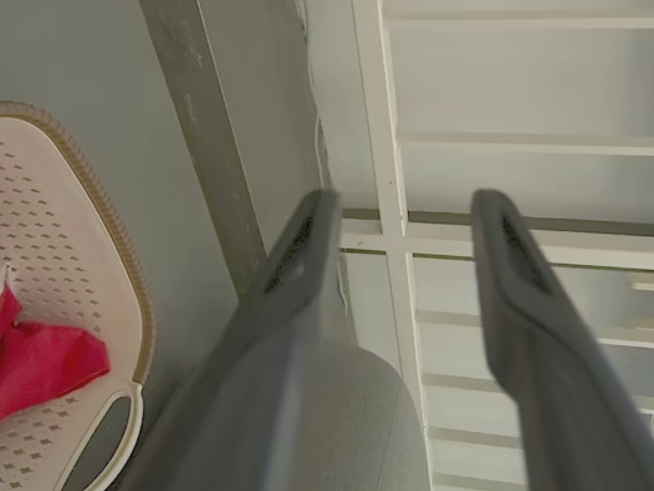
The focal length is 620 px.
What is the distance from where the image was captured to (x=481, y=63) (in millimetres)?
1045

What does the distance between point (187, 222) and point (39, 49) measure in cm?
32.4

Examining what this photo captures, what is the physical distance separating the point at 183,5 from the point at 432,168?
0.625 m

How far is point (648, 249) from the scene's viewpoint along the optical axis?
0.935 metres

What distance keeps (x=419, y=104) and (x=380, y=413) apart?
2.031 ft

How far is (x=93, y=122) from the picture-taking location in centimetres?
66.9

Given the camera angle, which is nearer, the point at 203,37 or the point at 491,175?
the point at 203,37

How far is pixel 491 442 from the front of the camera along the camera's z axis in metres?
1.356

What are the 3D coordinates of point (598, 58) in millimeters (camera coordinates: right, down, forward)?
(460, -316, 980)

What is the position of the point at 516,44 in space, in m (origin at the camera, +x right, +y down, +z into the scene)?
(0.325, -0.344, 1.004)

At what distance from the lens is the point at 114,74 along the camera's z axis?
0.691m

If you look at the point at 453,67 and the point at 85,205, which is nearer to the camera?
the point at 85,205

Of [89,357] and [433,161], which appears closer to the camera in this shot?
[89,357]

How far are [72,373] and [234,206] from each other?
395 mm

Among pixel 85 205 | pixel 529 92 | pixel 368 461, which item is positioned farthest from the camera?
pixel 529 92

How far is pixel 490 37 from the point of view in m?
1.005

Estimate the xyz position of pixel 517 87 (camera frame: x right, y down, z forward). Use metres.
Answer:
(0.342, -0.282, 1.055)

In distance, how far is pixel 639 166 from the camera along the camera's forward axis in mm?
1071

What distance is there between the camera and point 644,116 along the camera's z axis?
40.31 inches

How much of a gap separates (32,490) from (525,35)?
919 mm

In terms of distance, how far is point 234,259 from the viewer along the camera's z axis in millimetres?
966

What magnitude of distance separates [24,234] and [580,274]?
1003mm

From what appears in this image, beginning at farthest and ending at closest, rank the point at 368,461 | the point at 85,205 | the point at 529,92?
the point at 529,92, the point at 368,461, the point at 85,205
